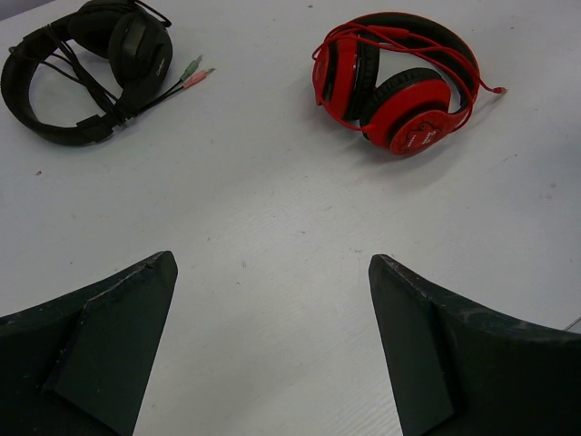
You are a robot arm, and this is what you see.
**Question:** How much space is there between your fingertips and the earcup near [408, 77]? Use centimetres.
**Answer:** Roughly 25.7 cm

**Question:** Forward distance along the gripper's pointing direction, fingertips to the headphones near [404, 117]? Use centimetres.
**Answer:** Roughly 20.2 cm

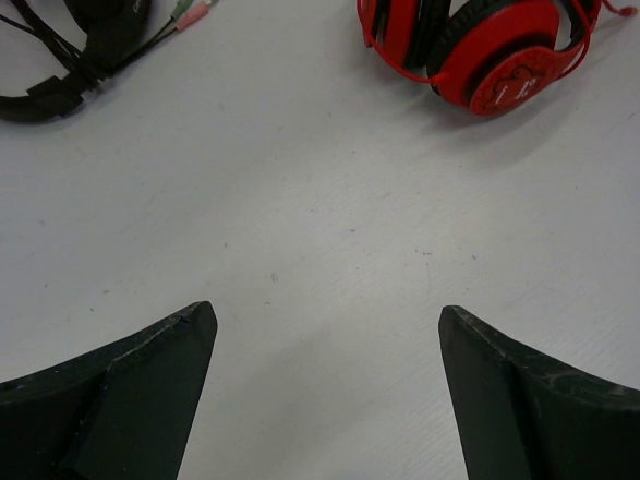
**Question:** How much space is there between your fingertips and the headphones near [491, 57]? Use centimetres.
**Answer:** Roughly 21.7 cm

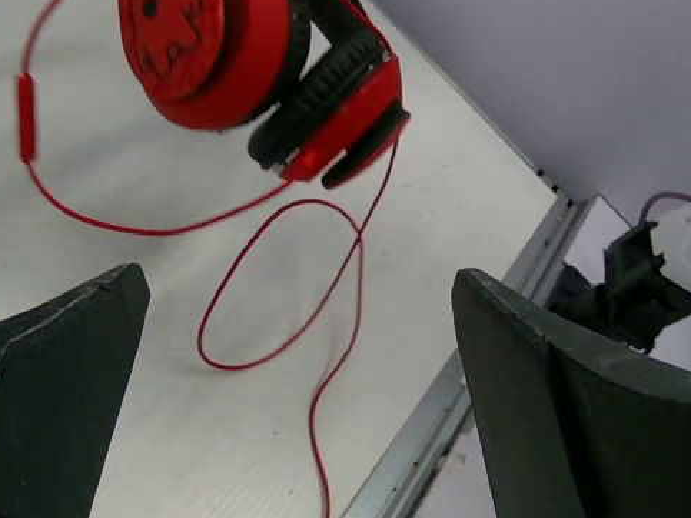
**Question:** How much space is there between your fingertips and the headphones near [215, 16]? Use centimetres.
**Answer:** Roughly 12.5 cm

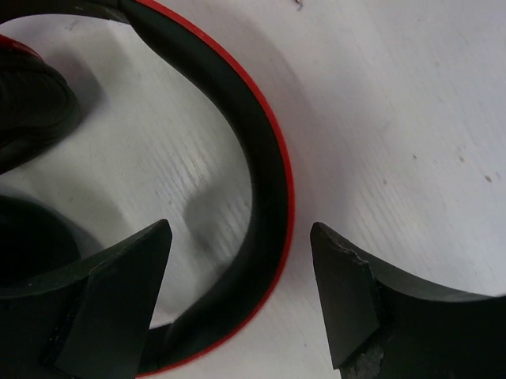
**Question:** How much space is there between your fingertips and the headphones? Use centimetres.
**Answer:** Roughly 9.6 cm

